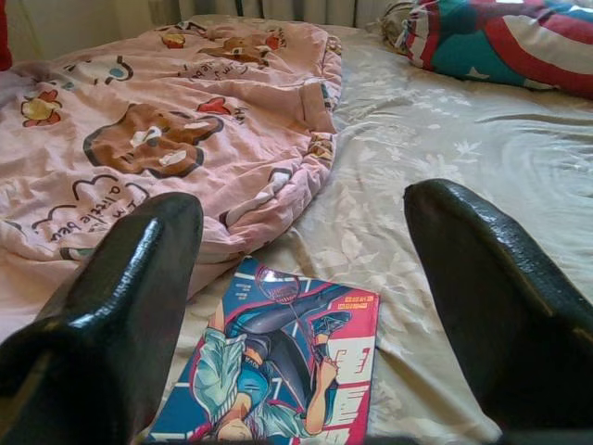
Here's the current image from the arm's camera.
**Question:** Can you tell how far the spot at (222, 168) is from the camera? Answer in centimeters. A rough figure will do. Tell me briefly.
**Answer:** That's 53 centimeters.

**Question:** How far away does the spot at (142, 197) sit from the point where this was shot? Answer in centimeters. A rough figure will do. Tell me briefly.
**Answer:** Depth: 47 centimeters.

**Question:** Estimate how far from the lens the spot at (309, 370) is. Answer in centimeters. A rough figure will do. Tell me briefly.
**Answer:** It's about 31 centimeters away.

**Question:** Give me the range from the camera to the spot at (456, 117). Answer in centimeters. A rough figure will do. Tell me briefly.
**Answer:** Close to 76 centimeters.

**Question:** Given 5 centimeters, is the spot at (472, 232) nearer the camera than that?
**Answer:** No.

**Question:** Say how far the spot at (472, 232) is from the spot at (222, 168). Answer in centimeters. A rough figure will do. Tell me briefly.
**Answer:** Roughly 48 centimeters in a straight line.

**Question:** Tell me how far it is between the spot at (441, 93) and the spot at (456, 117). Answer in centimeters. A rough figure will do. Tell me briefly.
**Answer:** I get 13 centimeters.

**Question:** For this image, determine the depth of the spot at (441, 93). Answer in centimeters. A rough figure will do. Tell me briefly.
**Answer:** That's 85 centimeters.

